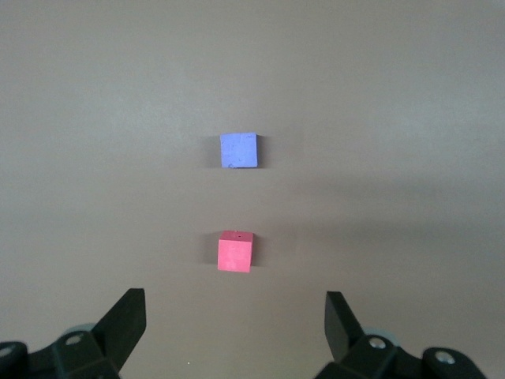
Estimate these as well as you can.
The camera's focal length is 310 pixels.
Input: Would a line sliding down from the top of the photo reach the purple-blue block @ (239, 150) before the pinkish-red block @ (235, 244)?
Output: Yes
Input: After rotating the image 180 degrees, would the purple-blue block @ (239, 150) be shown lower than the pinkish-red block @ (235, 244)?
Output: Yes
